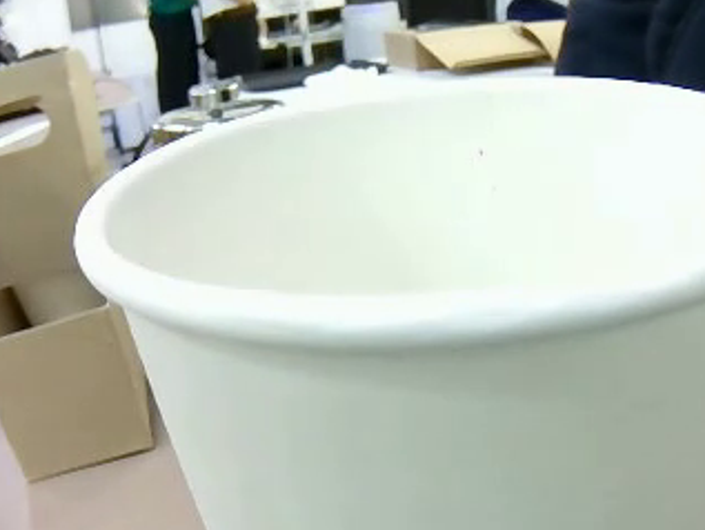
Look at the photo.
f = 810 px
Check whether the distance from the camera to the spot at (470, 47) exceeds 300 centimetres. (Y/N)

N

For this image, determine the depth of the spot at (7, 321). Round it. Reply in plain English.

The spot at (7, 321) has a depth from the camera of 51 centimetres.

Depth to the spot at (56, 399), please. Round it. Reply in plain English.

The spot at (56, 399) sits 43 centimetres from the camera.

